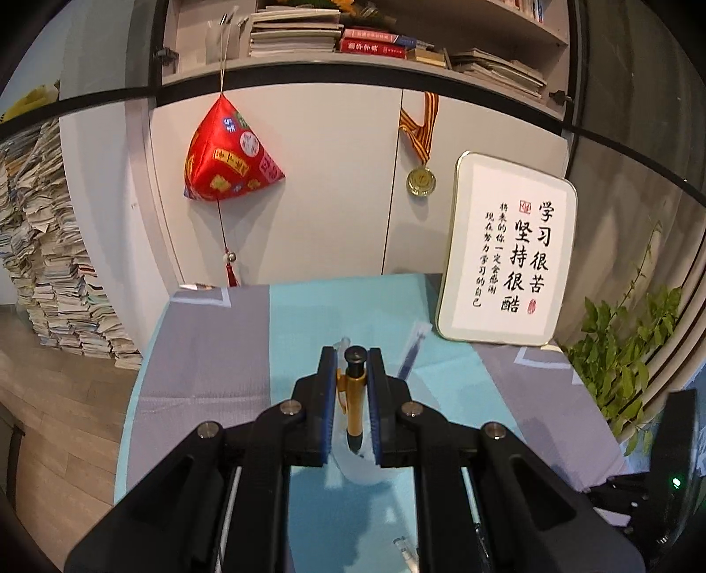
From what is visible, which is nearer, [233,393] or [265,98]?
[233,393]

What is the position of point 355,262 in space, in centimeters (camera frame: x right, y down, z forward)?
(0.1, -6.3, 65.7)

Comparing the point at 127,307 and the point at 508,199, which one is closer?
the point at 508,199

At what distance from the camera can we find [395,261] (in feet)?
2.211

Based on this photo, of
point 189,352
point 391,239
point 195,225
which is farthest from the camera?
point 391,239

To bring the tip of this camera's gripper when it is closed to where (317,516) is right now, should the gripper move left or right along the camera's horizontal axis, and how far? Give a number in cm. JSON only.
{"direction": "left", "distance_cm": 3.1}

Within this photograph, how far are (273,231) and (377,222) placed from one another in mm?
234

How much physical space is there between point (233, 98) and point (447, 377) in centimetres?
57.5

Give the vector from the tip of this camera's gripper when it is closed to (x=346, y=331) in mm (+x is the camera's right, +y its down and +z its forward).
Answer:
(-11, 21, 209)

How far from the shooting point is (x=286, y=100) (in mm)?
404

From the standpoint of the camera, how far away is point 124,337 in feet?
2.257

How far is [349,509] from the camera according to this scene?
17.2 cm

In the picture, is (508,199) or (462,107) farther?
(462,107)

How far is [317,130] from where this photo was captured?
1.485 feet

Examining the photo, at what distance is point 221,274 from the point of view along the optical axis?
0.612 metres

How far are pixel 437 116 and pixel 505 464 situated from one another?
1.935 ft

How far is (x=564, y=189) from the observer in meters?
0.271

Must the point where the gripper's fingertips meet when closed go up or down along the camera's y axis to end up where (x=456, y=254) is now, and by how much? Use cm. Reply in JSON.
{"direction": "up", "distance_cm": 7.5}

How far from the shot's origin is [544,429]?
0.733 ft

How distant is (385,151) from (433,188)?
0.132m

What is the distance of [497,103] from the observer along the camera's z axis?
459mm

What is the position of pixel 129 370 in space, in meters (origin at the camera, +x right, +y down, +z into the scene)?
(-0.882, 0.326, 0.749)

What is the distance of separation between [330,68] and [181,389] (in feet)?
1.891

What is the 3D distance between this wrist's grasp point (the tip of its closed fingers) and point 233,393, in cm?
19.5

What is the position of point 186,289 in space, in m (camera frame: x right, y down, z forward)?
(-0.277, 0.002, 0.384)

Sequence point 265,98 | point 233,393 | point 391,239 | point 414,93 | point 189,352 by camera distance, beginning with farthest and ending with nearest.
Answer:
point 391,239, point 414,93, point 265,98, point 189,352, point 233,393

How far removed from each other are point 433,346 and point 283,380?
18.5 cm
